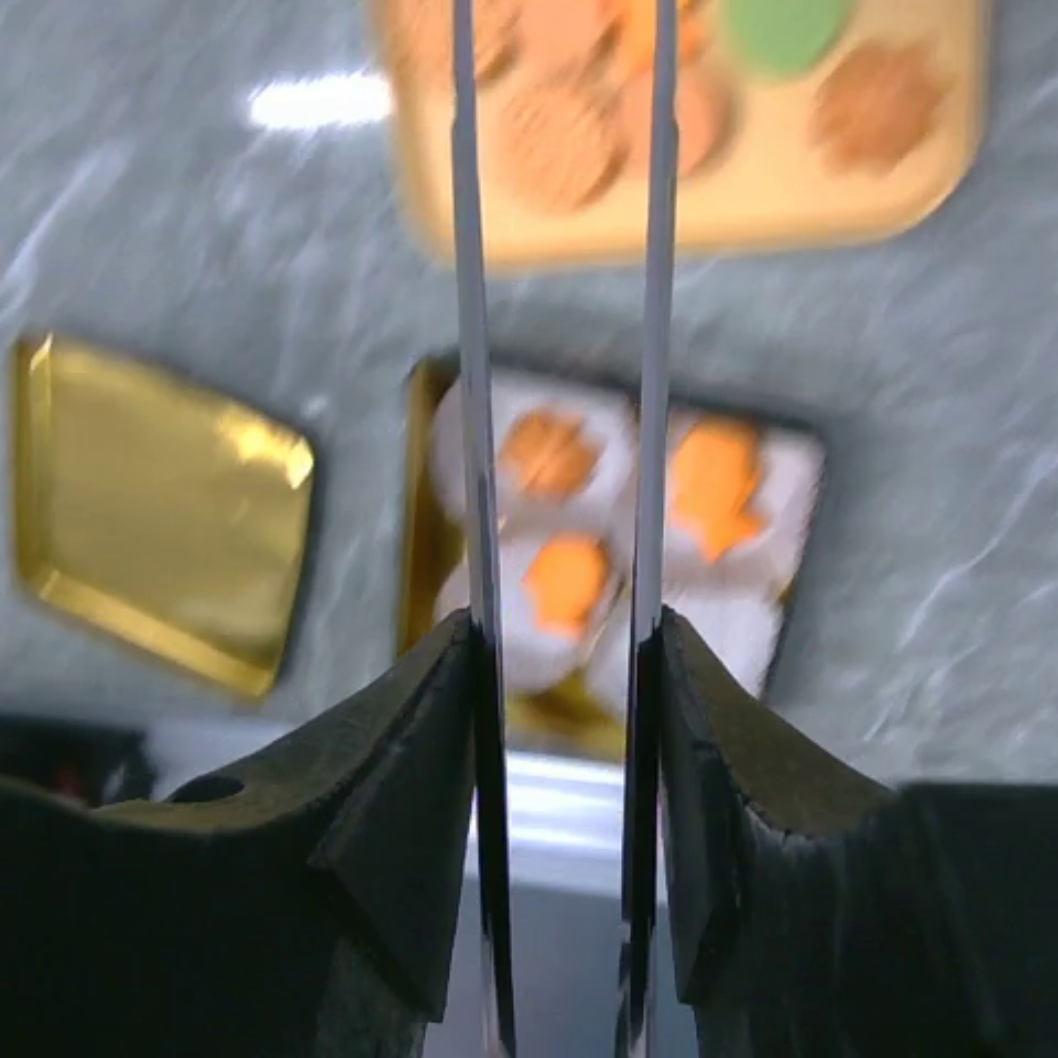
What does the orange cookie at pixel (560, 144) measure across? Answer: Approx. 49 millimeters
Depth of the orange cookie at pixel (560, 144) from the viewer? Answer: Approx. 335 millimeters
